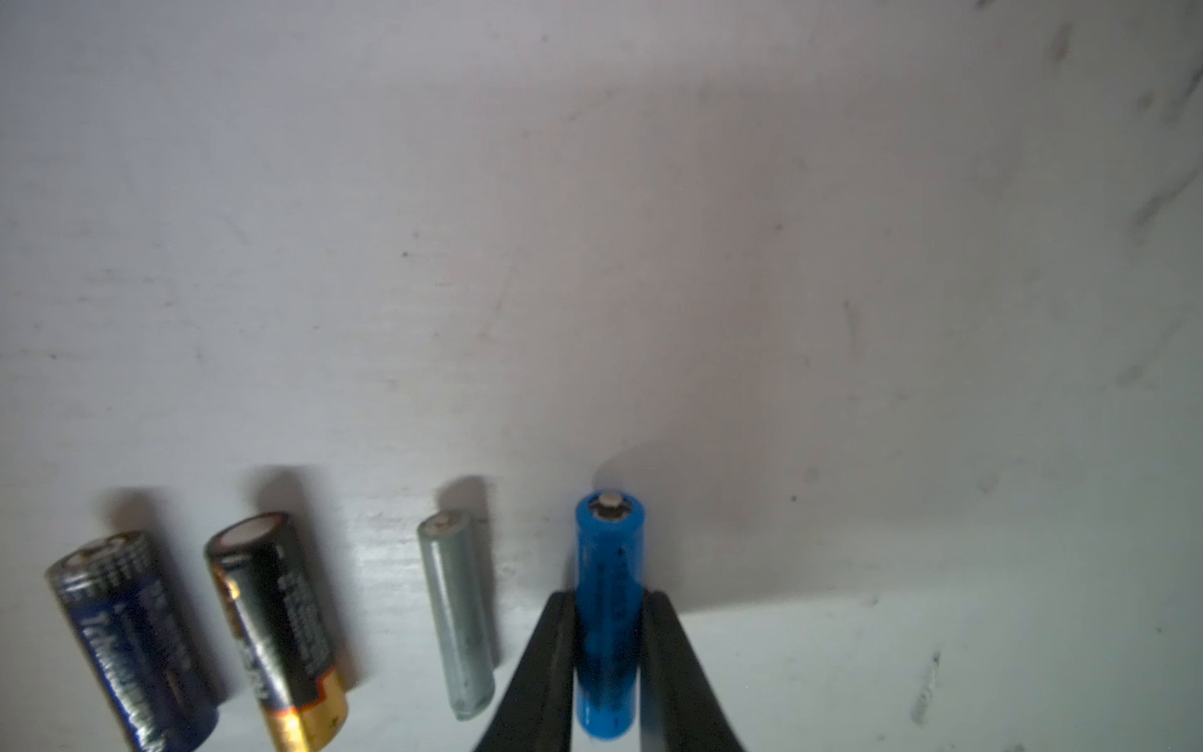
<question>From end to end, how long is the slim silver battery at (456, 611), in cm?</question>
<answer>4.5</answer>
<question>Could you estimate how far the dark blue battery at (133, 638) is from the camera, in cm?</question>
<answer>8.5</answer>
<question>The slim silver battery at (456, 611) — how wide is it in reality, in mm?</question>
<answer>11</answer>
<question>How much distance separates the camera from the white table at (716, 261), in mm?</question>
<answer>79</answer>
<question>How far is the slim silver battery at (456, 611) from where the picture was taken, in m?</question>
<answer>0.087</answer>
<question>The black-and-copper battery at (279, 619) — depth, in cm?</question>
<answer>8.3</answer>
